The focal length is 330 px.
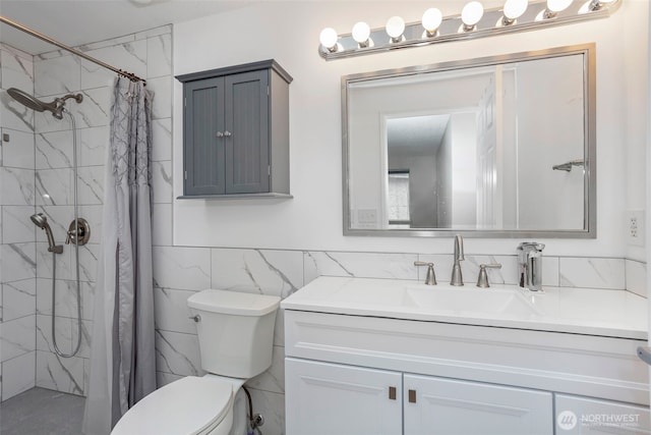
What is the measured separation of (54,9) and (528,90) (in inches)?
94.7

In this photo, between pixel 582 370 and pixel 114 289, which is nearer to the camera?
pixel 582 370

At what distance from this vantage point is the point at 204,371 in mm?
1743

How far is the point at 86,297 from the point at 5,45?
1692mm

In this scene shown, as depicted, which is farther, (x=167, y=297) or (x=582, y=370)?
(x=167, y=297)

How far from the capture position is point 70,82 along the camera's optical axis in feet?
7.11

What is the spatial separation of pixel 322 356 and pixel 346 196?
744mm

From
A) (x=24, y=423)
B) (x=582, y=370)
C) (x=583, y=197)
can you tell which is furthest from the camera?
(x=24, y=423)

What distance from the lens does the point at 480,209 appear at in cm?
145

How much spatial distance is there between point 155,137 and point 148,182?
0.30 meters

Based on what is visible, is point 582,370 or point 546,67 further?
point 546,67

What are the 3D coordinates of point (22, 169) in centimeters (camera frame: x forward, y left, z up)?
(220, 201, 32)

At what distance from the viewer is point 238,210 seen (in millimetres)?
1794

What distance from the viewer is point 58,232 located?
221 centimetres

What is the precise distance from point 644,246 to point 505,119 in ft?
2.22

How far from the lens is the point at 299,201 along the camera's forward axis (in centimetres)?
169

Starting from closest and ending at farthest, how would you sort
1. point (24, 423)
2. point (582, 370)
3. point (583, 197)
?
point (582, 370)
point (583, 197)
point (24, 423)

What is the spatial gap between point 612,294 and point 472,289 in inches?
19.2

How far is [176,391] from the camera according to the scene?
4.51 ft

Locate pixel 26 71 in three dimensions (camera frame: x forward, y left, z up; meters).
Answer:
(2.23, 2.01, 0.98)

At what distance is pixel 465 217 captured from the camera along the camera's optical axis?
1467 millimetres

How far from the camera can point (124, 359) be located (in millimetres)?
1722

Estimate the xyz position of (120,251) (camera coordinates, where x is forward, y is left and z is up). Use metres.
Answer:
(1.71, 1.06, -0.17)
